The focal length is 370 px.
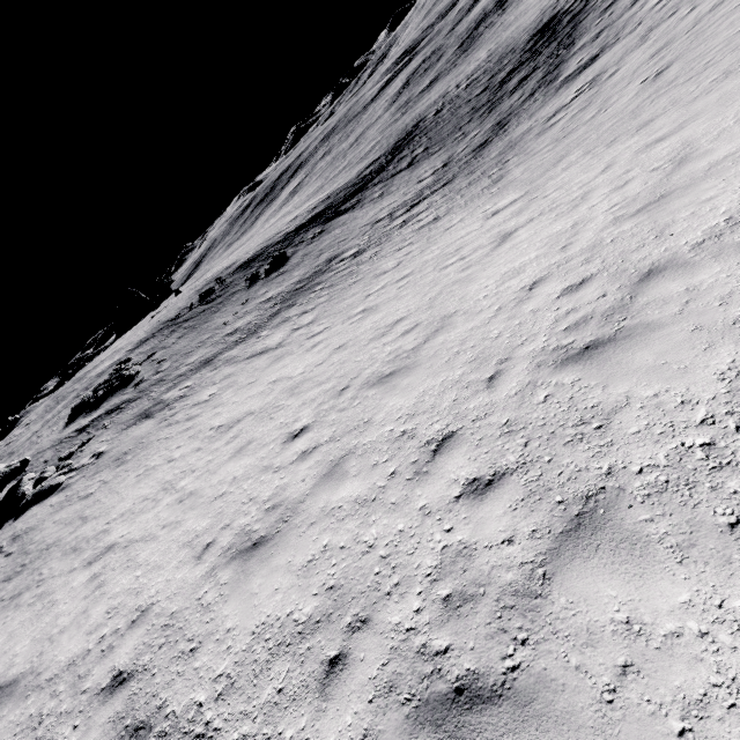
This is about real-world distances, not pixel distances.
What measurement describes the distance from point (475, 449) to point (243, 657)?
376 cm

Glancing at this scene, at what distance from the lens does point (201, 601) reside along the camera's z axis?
5664mm

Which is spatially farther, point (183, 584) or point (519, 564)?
point (183, 584)

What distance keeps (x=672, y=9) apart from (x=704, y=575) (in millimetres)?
25648

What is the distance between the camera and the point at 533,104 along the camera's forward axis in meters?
22.0

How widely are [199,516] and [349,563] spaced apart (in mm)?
4851

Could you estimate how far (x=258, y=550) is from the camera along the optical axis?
588cm

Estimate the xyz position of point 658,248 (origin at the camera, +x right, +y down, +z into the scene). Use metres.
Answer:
(4.56, -1.93, 5.85)

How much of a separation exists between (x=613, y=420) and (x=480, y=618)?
2411 millimetres

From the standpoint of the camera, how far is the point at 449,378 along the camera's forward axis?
662 cm

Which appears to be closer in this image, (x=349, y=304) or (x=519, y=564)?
(x=519, y=564)

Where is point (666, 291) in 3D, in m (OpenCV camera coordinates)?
(3.97, -1.05, 4.96)

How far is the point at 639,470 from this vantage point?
3369mm

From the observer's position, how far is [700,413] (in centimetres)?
344

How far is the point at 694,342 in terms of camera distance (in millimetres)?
4074

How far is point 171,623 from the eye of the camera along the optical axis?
5.65m

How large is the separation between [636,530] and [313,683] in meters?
3.30

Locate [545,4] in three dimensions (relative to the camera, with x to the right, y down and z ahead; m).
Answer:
(15.64, -32.67, 33.03)

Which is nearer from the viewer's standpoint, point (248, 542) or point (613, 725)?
point (613, 725)

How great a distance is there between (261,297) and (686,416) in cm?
2616

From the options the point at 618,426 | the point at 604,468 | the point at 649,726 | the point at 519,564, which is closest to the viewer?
the point at 649,726

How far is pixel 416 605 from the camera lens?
3631mm

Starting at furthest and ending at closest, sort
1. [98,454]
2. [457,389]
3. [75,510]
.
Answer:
[98,454]
[75,510]
[457,389]
